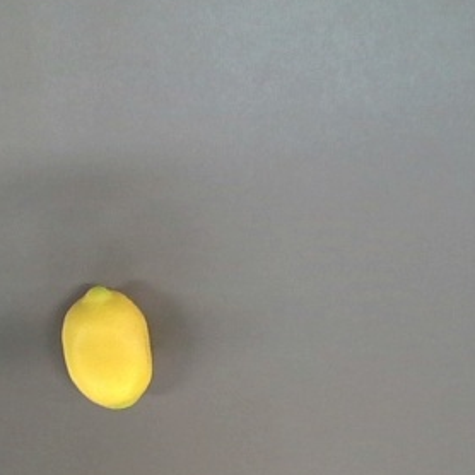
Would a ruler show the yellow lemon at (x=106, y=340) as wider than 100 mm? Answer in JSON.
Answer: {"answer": false}
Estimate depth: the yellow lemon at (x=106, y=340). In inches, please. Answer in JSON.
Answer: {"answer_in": 17.4}
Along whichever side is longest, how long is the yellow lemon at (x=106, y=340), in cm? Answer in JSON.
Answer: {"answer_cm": 8.6}
